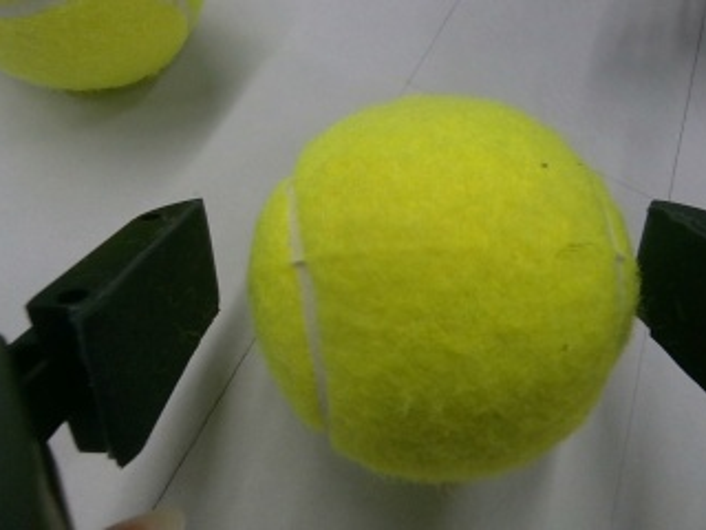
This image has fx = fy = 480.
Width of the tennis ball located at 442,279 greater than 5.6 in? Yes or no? No
